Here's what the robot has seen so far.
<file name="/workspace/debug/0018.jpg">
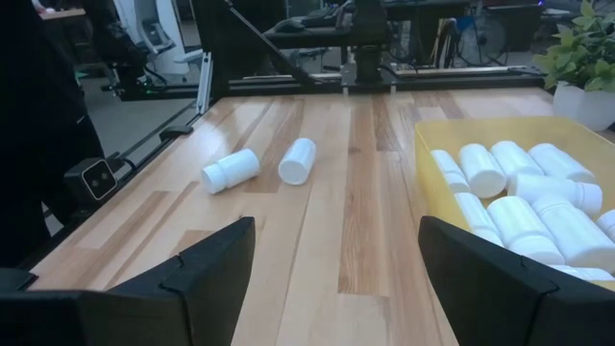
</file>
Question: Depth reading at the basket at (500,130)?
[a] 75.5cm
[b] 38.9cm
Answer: [b] 38.9cm

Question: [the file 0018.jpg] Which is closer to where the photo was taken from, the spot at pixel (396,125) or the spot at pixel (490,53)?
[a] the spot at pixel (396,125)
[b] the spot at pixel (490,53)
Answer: [a] the spot at pixel (396,125)

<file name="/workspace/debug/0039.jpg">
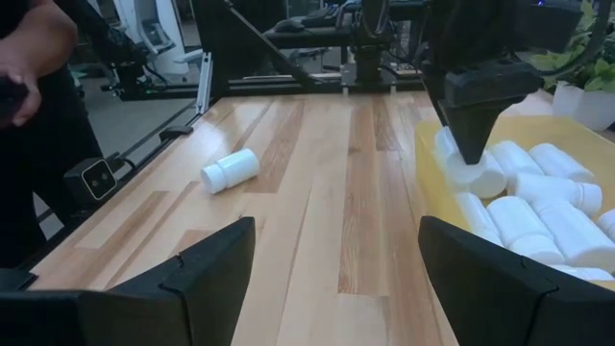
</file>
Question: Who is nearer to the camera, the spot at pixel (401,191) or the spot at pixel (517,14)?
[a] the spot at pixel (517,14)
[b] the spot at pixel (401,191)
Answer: [a] the spot at pixel (517,14)

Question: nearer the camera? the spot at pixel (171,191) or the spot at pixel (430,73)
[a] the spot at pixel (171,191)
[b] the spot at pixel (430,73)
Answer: [b] the spot at pixel (430,73)

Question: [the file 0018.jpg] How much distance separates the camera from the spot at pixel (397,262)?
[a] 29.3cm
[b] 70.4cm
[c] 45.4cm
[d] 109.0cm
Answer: [a] 29.3cm

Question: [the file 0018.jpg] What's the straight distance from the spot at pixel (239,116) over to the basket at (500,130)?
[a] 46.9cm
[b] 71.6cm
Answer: [a] 46.9cm

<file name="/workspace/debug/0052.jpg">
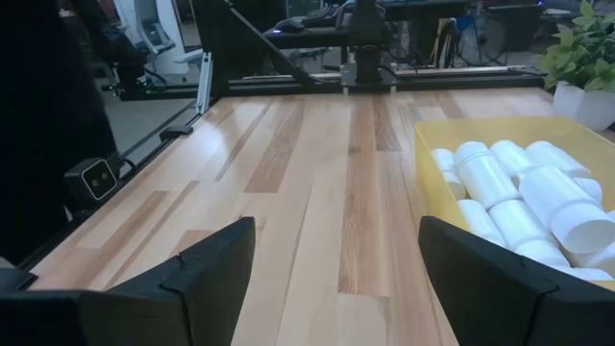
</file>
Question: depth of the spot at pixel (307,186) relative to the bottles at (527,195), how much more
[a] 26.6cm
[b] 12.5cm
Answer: [b] 12.5cm

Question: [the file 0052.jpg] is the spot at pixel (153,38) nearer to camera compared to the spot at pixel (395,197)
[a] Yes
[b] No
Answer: [b] No

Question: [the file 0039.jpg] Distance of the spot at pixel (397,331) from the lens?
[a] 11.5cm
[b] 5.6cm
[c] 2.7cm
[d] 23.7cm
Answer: [d] 23.7cm

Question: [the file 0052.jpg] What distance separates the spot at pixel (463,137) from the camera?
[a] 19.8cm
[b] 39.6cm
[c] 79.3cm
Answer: [b] 39.6cm

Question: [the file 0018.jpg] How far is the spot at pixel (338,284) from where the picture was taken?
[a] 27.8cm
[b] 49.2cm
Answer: [a] 27.8cm

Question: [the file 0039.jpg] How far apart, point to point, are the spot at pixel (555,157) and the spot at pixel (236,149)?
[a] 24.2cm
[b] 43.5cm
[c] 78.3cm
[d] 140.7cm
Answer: [b] 43.5cm

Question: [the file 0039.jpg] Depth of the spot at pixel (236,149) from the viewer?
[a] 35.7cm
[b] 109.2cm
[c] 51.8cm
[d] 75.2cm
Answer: [c] 51.8cm

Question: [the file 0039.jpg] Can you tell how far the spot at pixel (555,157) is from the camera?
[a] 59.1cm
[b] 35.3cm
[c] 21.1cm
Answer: [b] 35.3cm

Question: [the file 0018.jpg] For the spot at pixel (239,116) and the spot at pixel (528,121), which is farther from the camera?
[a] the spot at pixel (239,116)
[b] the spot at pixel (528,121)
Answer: [a] the spot at pixel (239,116)

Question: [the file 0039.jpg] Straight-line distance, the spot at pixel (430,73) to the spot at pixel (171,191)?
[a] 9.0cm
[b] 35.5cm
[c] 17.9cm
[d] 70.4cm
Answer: [b] 35.5cm

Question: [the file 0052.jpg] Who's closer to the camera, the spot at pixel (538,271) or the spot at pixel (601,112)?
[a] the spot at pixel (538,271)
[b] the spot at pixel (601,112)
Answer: [a] the spot at pixel (538,271)

